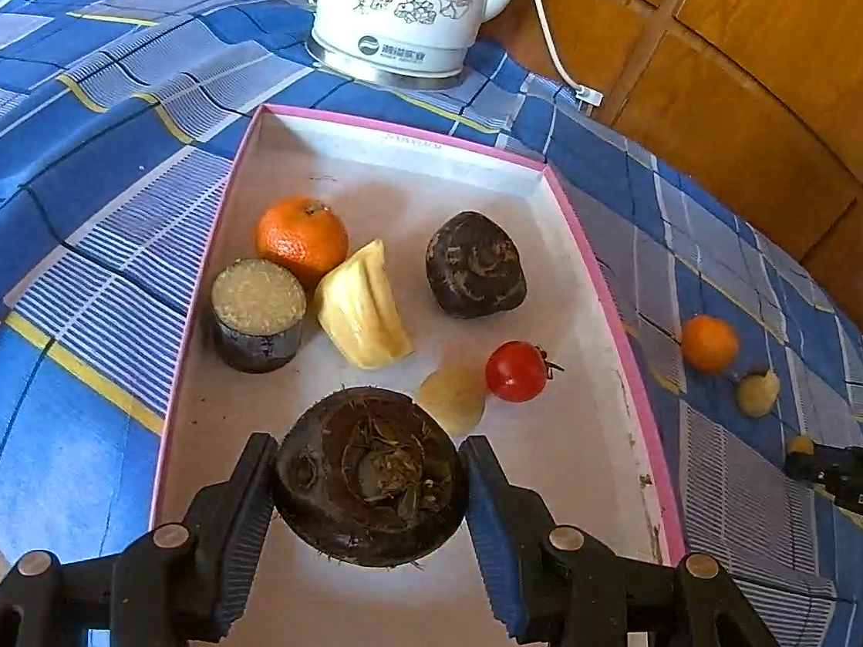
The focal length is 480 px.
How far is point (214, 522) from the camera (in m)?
0.081
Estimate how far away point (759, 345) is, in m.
0.308
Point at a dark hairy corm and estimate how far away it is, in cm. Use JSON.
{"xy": [370, 476], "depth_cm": 9.9}
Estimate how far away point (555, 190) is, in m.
0.268
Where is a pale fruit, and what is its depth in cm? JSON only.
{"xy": [453, 400], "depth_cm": 16.8}
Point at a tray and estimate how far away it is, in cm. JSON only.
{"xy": [594, 281], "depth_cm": 22.6}
